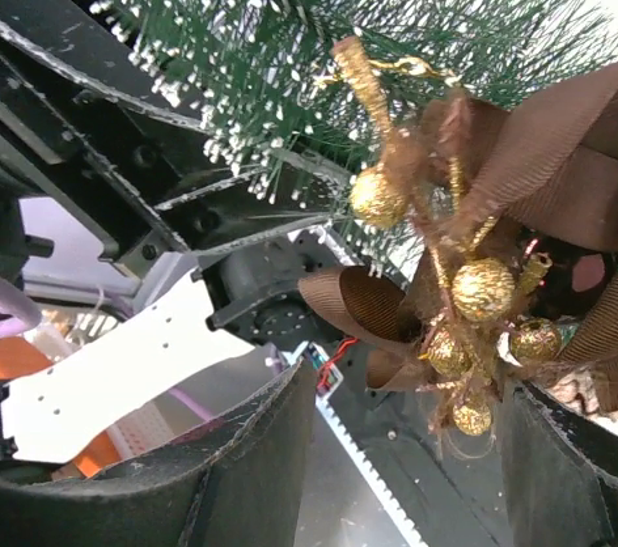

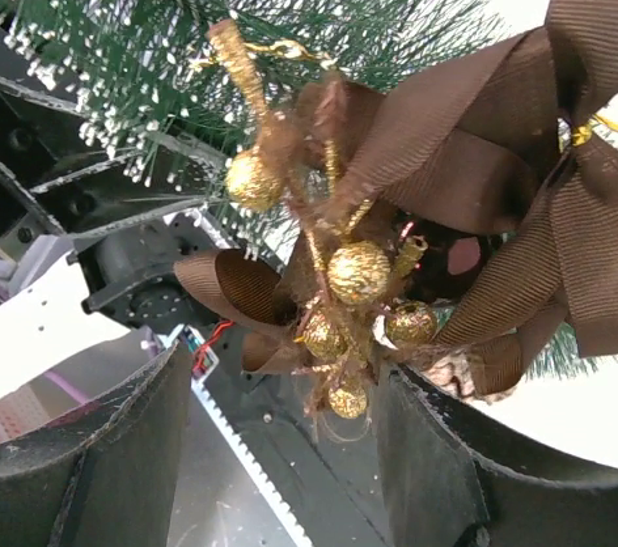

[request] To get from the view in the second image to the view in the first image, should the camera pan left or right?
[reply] left
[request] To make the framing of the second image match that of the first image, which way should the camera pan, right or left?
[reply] left
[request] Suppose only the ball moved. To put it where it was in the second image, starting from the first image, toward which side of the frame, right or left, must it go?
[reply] left
